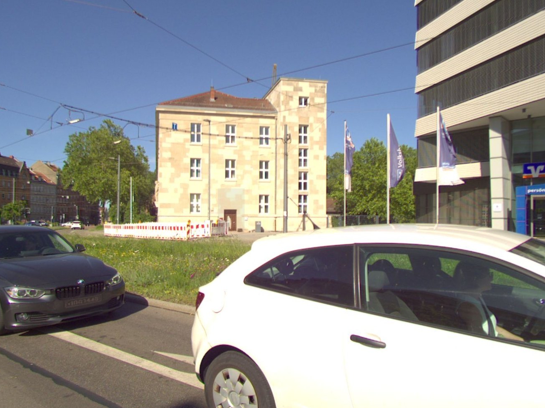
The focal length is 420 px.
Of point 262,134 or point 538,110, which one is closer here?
point 538,110

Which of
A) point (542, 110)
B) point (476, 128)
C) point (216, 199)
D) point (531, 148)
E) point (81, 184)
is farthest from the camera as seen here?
point (81, 184)

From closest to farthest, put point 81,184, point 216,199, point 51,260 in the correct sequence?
point 51,260 < point 216,199 < point 81,184

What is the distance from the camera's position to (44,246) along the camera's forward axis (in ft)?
23.7

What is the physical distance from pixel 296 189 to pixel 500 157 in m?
18.4

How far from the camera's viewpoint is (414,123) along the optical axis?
36831 millimetres

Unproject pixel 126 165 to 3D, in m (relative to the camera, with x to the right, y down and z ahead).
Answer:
(-23.81, -6.06, 65.62)

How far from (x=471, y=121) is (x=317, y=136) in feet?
51.1

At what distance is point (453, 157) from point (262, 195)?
23282 mm

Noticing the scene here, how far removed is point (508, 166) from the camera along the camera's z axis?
31.3 metres

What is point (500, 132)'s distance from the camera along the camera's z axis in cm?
3006

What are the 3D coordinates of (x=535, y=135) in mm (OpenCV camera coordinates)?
(18000, -4577, 31005)

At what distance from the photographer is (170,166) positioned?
4095 cm

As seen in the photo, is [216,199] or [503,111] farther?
[216,199]

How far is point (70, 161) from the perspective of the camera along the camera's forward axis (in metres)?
61.2

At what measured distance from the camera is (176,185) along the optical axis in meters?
41.0

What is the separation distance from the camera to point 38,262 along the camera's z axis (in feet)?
17.9

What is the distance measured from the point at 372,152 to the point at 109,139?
136ft

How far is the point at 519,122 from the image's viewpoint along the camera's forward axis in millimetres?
31550

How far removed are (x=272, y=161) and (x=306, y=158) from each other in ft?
11.5

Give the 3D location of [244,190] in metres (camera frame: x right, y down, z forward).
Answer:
(-2.94, -1.35, 42.99)

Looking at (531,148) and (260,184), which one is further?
(260,184)

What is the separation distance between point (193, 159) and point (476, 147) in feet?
81.0
